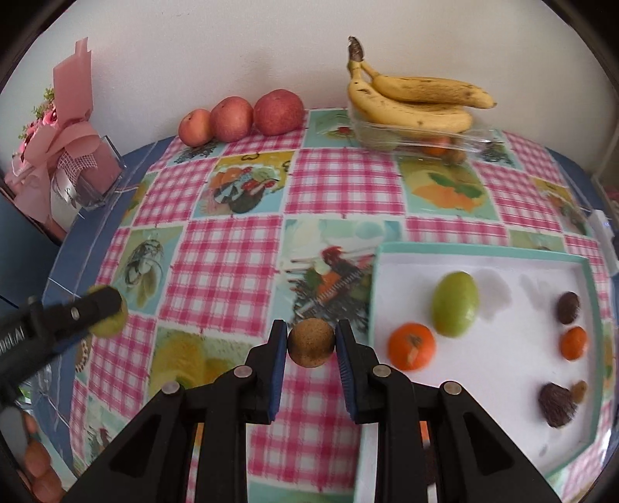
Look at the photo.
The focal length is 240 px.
Input: The point at x=317, y=198 — depth? A rough figure will do. Reply in plain English.
Output: The depth is 24 centimeters.
Input: is the point at x=378, y=390 further away than 10 centimeters from cam
Output: no
Input: The point at x=446, y=181 or the point at x=348, y=379, farther from camera? Reply in plain English.
Output: The farther one is the point at x=446, y=181.
Input: Say how far the point at x=378, y=390 is from the point at x=446, y=181. A rough figure will do. Reply in plain English.
Output: About 26 centimeters, straight-line.
Input: So how far away from us is the point at x=369, y=68 in this picture? A rough figure will do. Reply in plain English.
Output: About 21 centimeters from the camera.
Input: Please tell me the depth of the point at x=168, y=265 as seen from the camera. A rough figure will do. Reply in plain English.
Output: Its depth is about 24 centimeters.
Input: distance from camera to the point at x=436, y=133? A rough figure will do. Reply in plain English.
Output: Depth: 21 centimeters.
Input: Measure how far the point at x=317, y=198 and the point at x=168, y=265 are from each other. A rough figure will do. Reply in plain English.
Output: roughly 18 centimeters
